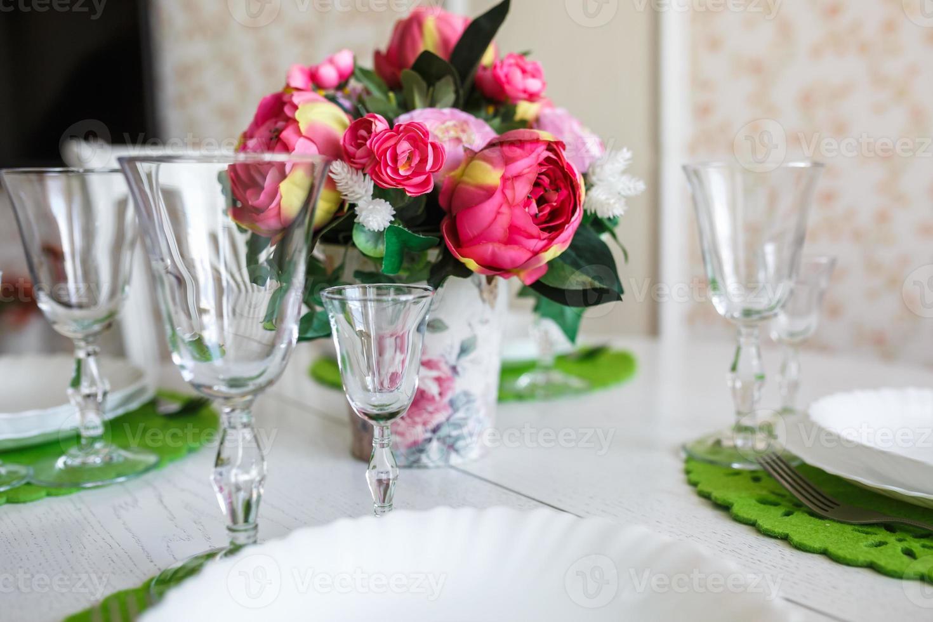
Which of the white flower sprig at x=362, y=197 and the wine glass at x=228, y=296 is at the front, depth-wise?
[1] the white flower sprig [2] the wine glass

[2] the wine glass

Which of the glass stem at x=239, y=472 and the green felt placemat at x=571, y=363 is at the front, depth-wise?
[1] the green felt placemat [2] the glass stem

[2] the glass stem

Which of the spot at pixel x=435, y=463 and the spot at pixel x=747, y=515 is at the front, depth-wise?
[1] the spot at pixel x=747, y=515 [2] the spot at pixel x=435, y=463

[1] the spot at pixel x=747, y=515

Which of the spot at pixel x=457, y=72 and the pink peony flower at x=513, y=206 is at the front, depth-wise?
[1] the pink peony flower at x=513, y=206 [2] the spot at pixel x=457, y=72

[1] the pink peony flower at x=513, y=206

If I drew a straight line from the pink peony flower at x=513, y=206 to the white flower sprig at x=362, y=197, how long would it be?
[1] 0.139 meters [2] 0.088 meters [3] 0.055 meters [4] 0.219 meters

[2] 0.088 meters

